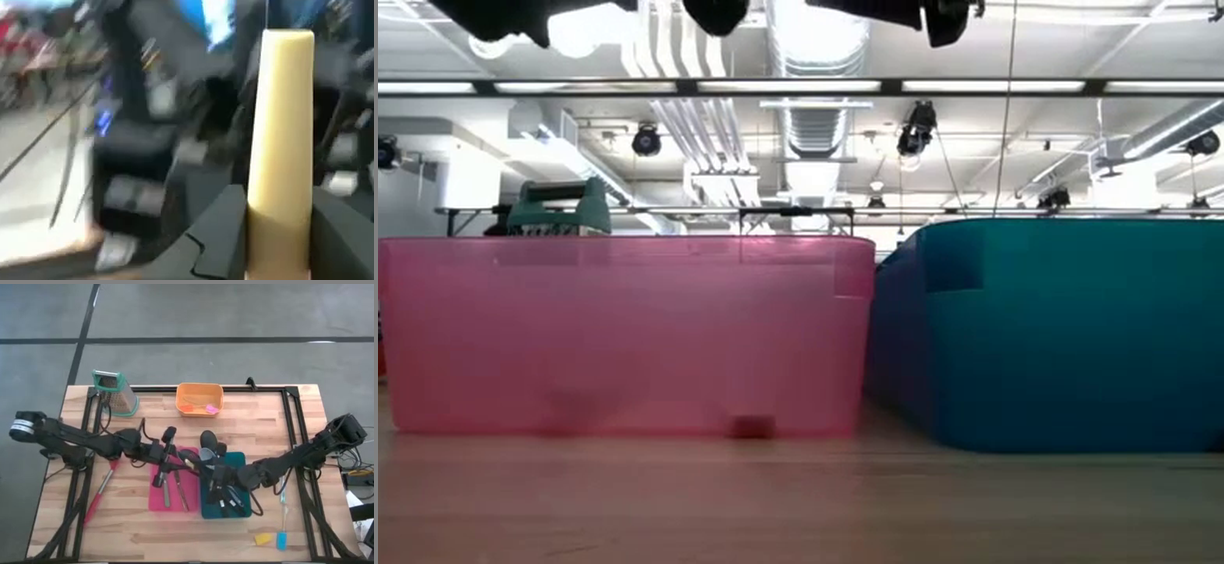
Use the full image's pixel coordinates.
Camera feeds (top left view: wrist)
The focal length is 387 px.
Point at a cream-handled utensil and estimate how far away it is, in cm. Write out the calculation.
Pixel: (279, 169)
Opposite edges: (248, 187), (311, 190)
Apparent span = sqrt((311 - 248)^2 + (190 - 187)^2) = 63 px
True span: about 1.5 cm
Depth = focal length * true span / apparent span = 387 * 1.5 / 63 = 9.2 cm
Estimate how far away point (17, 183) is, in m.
3.242
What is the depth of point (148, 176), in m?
0.208
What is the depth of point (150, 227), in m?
0.214
